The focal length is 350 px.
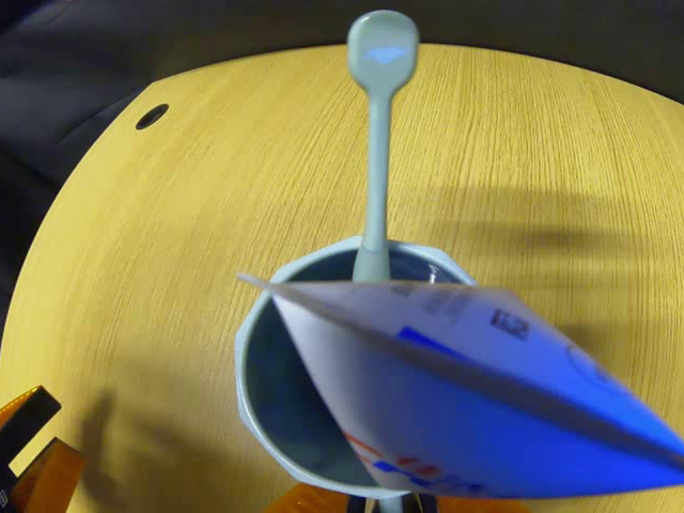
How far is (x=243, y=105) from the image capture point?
11.78 inches

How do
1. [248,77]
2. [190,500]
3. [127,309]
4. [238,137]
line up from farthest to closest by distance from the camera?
[248,77] → [238,137] → [127,309] → [190,500]

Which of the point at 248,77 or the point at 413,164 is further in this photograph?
the point at 248,77

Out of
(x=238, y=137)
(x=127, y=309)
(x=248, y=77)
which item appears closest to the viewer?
(x=127, y=309)

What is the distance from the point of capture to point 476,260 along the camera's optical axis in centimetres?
17.9

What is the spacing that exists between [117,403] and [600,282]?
339mm

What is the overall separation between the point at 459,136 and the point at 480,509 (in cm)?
24.2

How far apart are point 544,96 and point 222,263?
29.6 centimetres

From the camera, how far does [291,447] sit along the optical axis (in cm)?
8.1

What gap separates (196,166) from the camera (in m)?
0.27

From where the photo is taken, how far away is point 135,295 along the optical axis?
227 millimetres

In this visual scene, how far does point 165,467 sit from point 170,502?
0.03 metres

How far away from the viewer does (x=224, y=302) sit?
0.669 feet

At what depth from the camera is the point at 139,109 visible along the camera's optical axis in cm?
38.0

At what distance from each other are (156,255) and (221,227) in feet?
0.20

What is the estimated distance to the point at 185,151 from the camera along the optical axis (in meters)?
0.29

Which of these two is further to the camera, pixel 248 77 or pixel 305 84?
pixel 248 77

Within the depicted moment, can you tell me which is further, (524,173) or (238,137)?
(238,137)

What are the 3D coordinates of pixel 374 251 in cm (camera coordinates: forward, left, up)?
(8.9, -0.8, 0.1)

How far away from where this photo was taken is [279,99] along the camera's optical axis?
11.33 inches

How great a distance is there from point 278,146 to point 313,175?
52 millimetres

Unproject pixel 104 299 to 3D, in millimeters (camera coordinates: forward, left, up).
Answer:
(236, 203, -30)

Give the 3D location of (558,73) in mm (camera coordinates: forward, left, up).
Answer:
(244, -199, 222)
